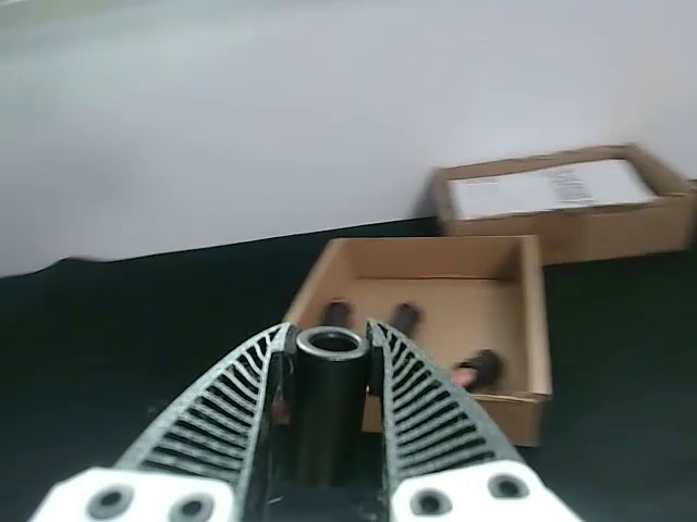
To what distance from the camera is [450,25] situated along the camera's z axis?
404 mm

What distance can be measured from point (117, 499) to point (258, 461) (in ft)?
0.08

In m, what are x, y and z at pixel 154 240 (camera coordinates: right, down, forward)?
(-0.217, -0.022, 0.521)

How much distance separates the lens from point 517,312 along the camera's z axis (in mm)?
350

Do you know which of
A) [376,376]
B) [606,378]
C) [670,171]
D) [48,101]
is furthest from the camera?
[48,101]

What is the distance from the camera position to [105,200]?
0.50 metres

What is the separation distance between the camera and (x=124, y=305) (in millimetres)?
451

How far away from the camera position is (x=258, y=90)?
435 mm

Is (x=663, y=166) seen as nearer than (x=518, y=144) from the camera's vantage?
Yes

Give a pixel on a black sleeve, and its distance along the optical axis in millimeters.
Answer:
[328,419], 123 millimeters

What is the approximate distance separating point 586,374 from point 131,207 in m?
0.44

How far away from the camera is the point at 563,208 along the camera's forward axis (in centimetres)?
39.0

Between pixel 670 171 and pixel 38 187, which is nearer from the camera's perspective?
pixel 670 171

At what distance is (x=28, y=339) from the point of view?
42.8cm

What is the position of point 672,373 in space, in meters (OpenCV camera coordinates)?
(0.183, 0.066, 0.288)

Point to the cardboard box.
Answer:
[522,410]

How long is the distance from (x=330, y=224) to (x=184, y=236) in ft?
0.51

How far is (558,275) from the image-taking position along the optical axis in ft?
1.25

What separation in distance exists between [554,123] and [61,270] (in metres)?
0.52
